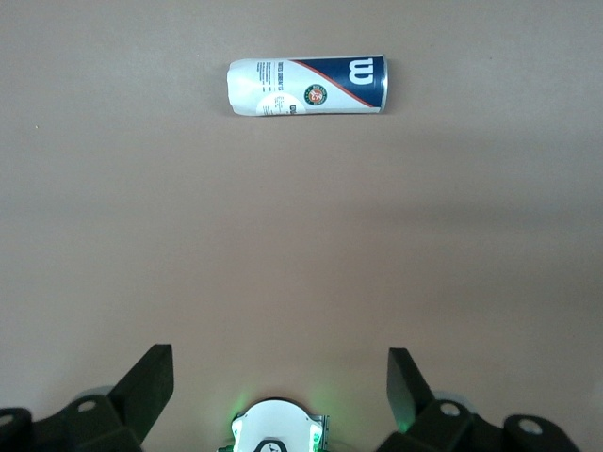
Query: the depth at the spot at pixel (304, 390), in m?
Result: 0.740 meters
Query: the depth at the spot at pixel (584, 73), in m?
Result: 0.523 meters
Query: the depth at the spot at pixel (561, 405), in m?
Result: 0.731 meters
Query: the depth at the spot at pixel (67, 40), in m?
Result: 0.533 meters
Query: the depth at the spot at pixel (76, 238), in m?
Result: 0.641 meters
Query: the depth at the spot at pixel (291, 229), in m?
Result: 0.621 meters
